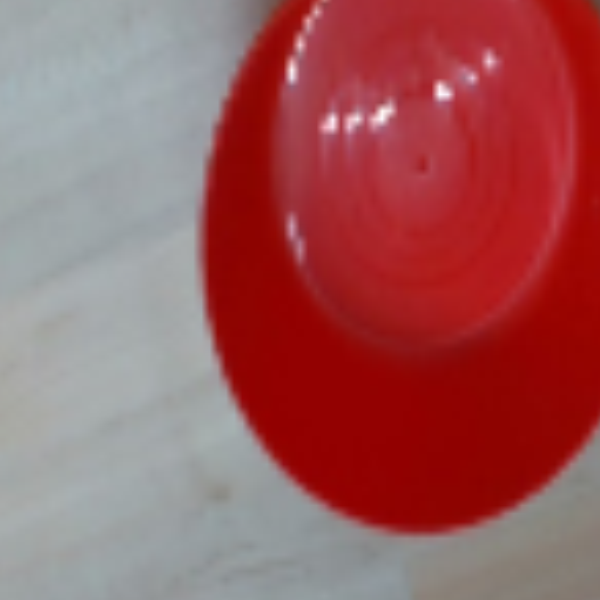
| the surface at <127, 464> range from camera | 32.6 cm. |
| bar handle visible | 0. |
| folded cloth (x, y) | Can't see any folded cloth. |
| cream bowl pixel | No cream bowl visible. |
